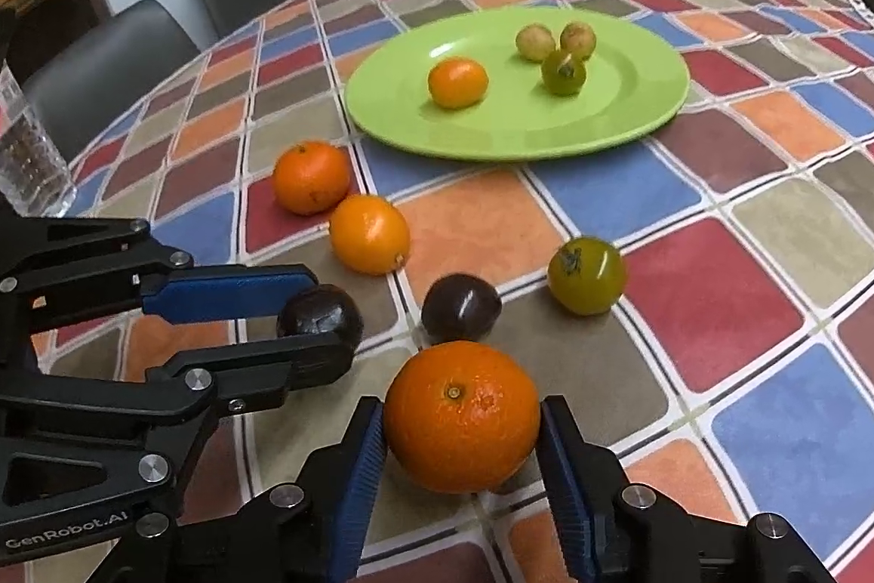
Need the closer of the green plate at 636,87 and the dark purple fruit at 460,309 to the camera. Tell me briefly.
The dark purple fruit, I think.

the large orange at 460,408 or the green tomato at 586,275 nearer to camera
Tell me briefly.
I'd say the large orange.

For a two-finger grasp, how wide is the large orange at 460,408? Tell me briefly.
Something like 3.8 cm.

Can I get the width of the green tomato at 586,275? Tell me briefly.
I'd estimate 2.7 cm.

